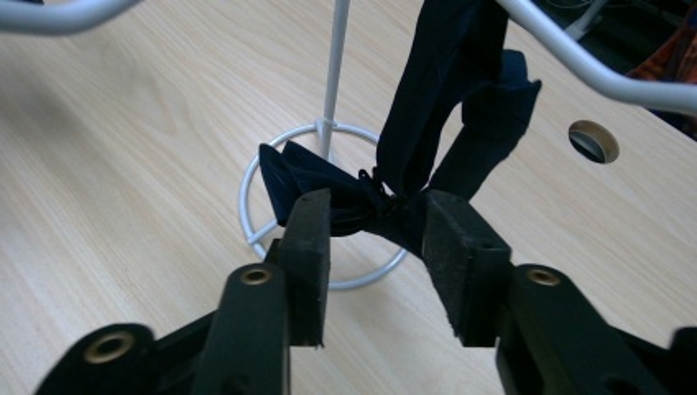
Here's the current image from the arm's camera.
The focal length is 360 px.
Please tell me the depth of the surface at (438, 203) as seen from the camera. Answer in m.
Relative to the camera, the surface at (438, 203) sits at a depth of 0.094 meters.
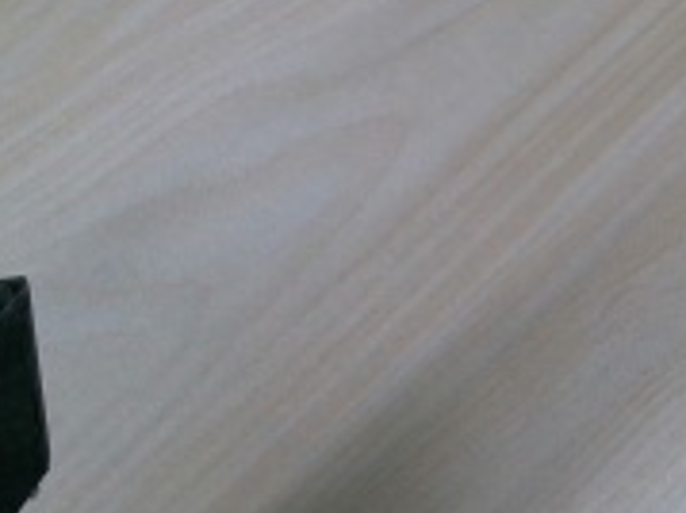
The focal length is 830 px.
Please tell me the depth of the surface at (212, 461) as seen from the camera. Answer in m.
Relative to the camera, the surface at (212, 461) sits at a depth of 0.157 meters.
